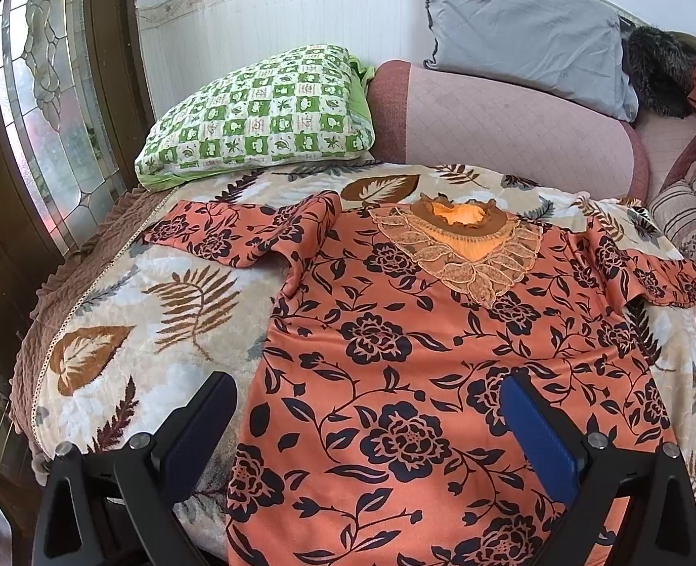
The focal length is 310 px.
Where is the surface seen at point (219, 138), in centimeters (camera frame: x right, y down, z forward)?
(-24.5, -26.9, 50.5)

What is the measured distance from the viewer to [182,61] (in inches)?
31.10

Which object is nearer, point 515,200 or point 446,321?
point 446,321

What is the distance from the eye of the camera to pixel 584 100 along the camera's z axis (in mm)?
525

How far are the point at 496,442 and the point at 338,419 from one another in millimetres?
142

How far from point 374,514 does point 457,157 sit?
0.66 meters

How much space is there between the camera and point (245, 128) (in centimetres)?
50.8

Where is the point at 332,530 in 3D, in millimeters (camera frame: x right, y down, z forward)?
(-15, 189, 181)

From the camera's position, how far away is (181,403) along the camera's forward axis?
0.25 meters

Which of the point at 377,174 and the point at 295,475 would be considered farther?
the point at 377,174

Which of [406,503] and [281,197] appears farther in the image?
[281,197]

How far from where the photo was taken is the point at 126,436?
0.743ft

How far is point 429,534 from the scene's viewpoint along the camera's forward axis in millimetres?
173

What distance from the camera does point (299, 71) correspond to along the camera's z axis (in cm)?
52.6

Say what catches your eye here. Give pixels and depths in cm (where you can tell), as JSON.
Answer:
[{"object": "glass door", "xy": [49, 104]}, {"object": "green checked pillow", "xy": [261, 114], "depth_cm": 50.6}, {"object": "leaf-patterned blanket", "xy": [130, 327], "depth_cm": 32.1}, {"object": "grey cushion", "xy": [524, 28]}]

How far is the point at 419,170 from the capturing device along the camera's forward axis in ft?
1.96

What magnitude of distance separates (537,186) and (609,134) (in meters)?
0.29

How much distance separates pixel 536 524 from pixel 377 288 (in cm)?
30.5
